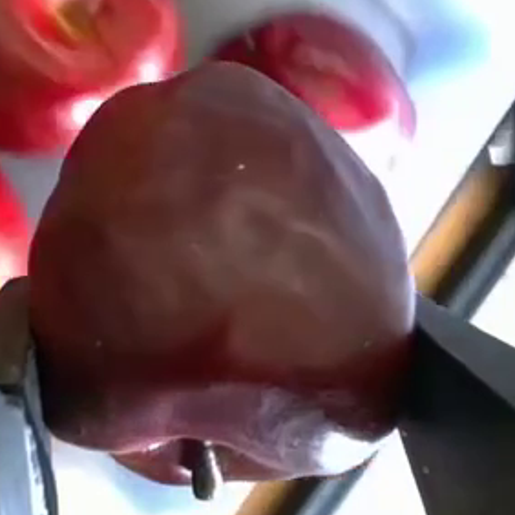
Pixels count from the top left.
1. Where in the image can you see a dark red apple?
(221,269)
